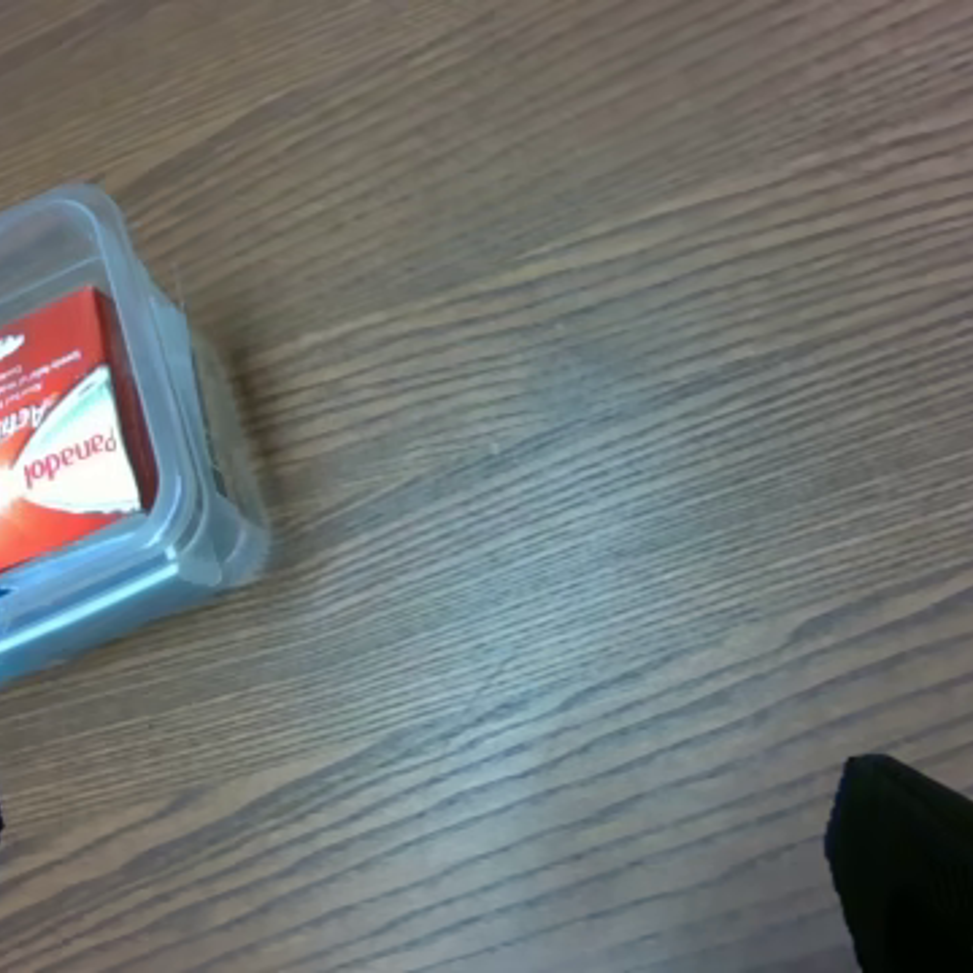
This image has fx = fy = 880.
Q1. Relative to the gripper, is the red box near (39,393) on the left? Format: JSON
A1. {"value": true}

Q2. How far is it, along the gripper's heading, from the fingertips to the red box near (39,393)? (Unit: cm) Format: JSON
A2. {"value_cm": 21.4}

